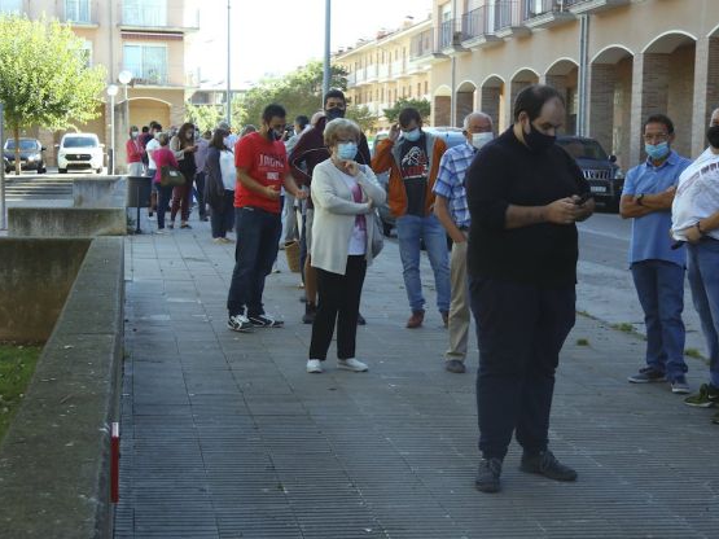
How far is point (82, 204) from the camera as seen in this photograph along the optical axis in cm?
2289

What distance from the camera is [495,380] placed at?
5.40 metres

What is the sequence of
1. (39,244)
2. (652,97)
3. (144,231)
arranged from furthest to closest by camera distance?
1. (652,97)
2. (144,231)
3. (39,244)

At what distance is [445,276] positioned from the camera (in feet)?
32.0

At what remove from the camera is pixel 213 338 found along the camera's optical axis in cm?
957

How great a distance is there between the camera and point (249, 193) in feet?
31.8

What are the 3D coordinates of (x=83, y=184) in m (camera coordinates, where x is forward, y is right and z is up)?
(22.61, -5.24, 1.61)

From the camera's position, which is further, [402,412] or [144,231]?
[144,231]

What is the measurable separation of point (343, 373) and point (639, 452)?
256cm

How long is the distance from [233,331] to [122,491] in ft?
15.4

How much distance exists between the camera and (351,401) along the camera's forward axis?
7283 mm

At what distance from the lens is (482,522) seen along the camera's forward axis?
16.3 feet

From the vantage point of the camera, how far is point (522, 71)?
4261cm

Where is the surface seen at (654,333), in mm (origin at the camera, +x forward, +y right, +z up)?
(7824, 1955, -424)

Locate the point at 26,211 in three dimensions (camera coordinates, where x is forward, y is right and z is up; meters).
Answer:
(16.24, -4.54, 0.79)

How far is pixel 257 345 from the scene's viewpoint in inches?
365

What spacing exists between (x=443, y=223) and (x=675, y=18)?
24425 mm

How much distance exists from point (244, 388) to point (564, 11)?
31.2 m

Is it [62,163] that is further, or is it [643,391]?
[62,163]

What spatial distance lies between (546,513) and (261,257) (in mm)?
5250

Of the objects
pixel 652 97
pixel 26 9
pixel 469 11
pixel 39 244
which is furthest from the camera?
pixel 26 9

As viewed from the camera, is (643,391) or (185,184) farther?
(185,184)

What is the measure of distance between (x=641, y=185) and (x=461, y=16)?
41.9m
